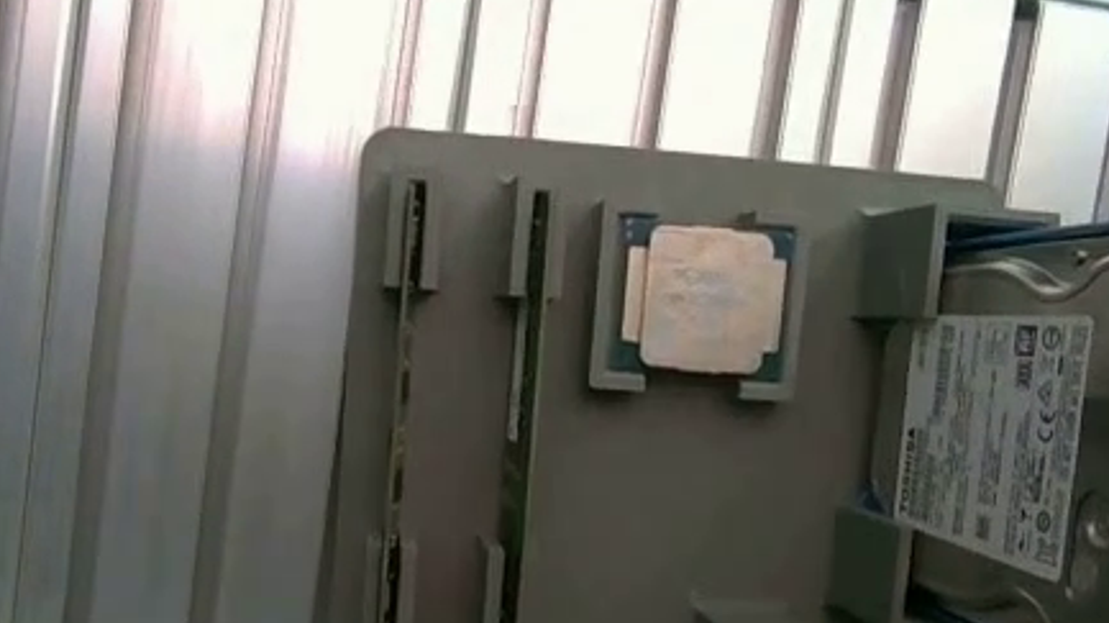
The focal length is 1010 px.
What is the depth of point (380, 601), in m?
0.296
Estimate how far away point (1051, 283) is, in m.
0.243
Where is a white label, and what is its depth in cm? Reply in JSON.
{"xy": [997, 380], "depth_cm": 25.8}
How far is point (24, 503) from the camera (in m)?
0.316
